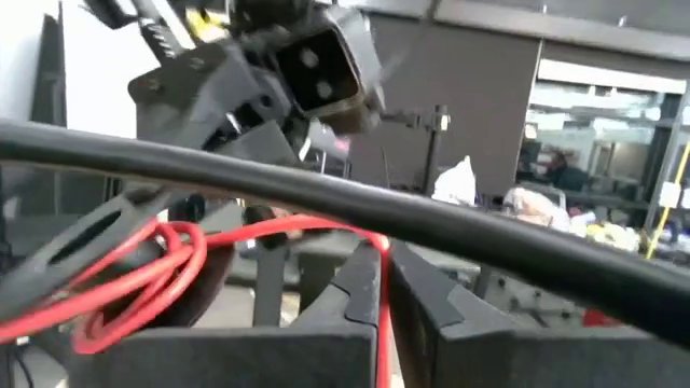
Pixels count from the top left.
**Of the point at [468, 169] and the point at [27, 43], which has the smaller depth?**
the point at [27, 43]

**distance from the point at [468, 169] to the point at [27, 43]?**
approx. 3.28m

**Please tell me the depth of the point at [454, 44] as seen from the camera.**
approx. 3.14m

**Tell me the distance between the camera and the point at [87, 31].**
approx. 2.08m

